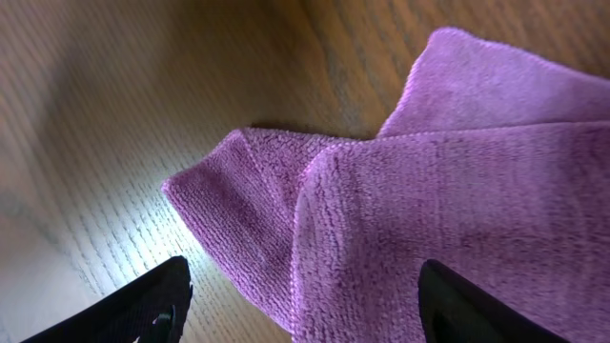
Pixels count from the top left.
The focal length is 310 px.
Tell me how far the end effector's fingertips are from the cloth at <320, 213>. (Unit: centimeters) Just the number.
4.7
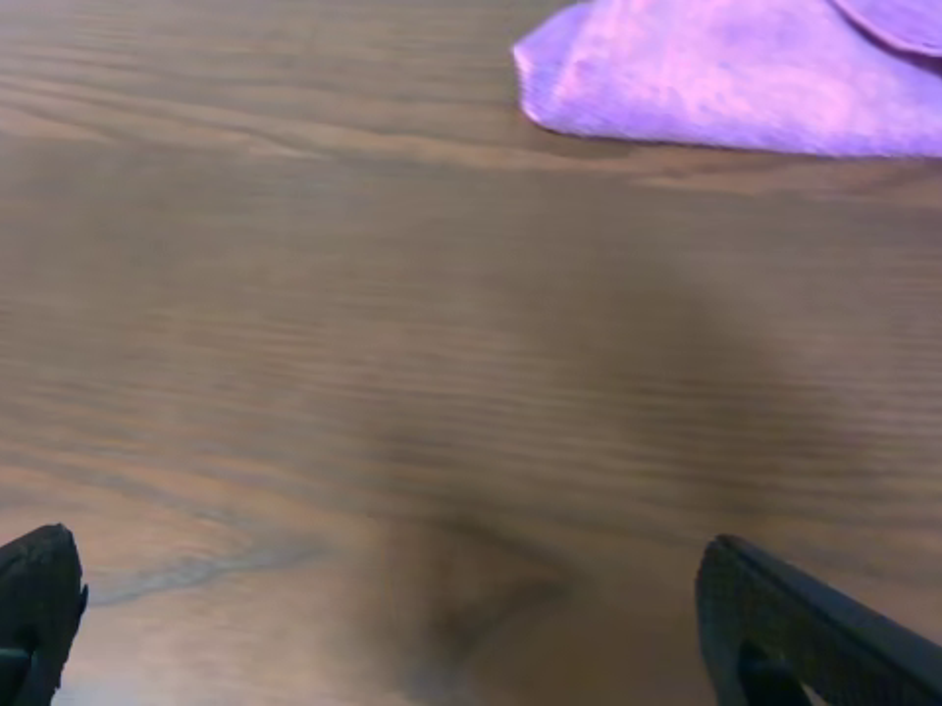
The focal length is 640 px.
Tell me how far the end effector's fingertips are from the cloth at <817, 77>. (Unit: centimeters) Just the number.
29.8
